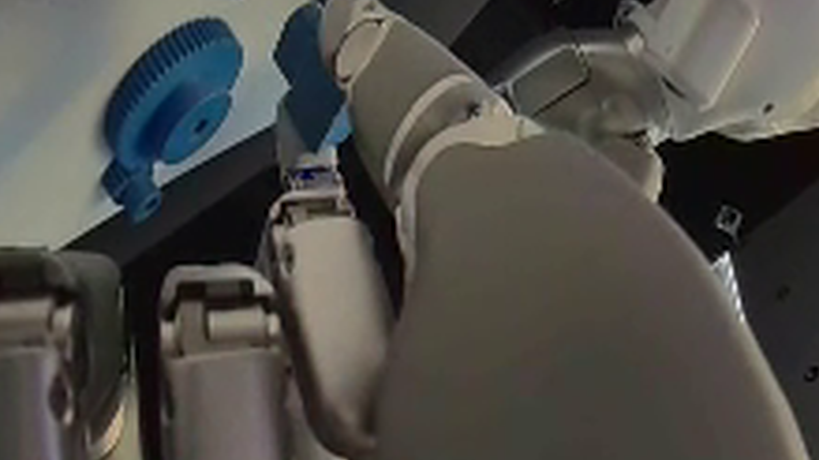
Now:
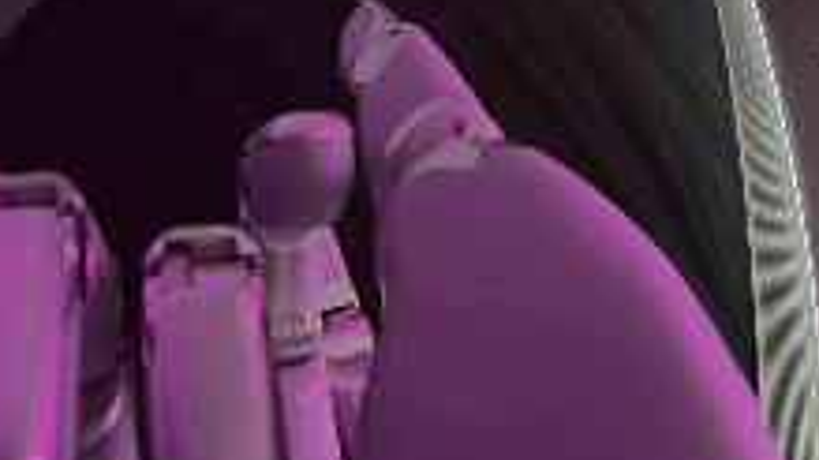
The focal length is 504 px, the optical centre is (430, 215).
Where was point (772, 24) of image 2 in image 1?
[756, 334]
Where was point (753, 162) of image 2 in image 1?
out of view
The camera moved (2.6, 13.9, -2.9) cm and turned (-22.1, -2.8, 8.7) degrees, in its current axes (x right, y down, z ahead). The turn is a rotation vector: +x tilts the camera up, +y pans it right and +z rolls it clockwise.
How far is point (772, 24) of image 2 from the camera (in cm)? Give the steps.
In image 1: (756, 334)
Lens distortion: too large to triangulate
Estimated depth ~ 198.7 cm
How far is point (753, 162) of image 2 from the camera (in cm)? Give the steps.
In image 1: out of view, so can't triangulate
Estimated depth ~ 170.7 cm
